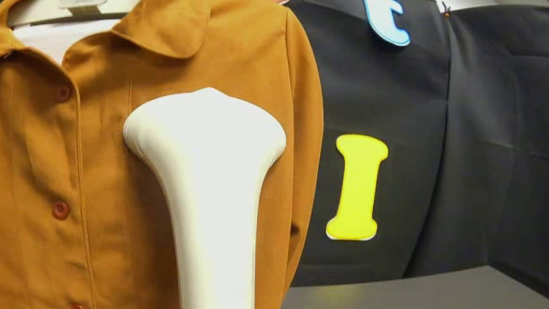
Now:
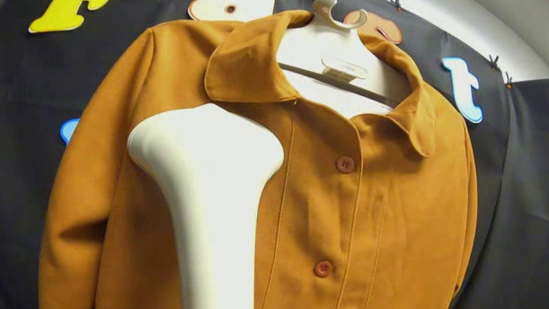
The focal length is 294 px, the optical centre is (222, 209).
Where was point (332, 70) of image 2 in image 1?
[71, 8]
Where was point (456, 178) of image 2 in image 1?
[264, 77]
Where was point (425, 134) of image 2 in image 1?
[180, 32]
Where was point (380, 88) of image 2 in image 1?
[133, 5]
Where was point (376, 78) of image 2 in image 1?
out of view
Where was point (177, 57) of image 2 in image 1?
out of view
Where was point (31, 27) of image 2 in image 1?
out of view
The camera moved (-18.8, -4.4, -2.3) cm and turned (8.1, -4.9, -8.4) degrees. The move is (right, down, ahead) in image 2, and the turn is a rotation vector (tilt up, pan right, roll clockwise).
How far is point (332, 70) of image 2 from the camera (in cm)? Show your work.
Same point in image 1: (71, 8)
Lens distortion: too large to triangulate
Estimated depth ≈ 23.3 cm
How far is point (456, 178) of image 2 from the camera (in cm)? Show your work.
Same point in image 1: (264, 77)
Lens distortion: too large to triangulate
Estimated depth ≈ 23.8 cm
